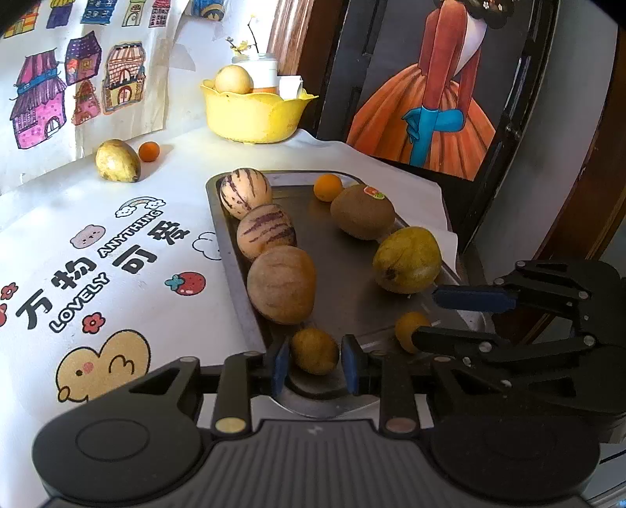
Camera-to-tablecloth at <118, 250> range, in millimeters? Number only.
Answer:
209
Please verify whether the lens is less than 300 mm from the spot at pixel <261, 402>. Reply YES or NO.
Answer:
YES
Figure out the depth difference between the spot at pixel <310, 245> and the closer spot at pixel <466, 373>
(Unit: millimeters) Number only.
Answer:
185
